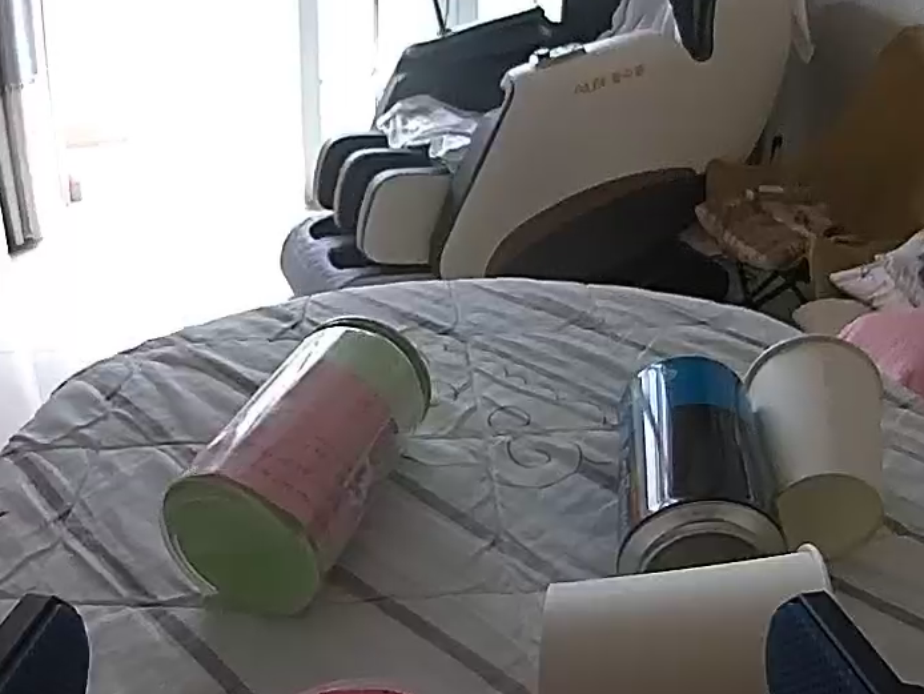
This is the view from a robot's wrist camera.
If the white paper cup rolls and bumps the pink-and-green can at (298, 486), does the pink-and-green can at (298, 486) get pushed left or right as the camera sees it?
Left
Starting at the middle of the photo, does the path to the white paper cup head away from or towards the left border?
Away from
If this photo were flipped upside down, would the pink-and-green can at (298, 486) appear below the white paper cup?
Yes
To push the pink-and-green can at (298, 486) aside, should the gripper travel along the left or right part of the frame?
Left
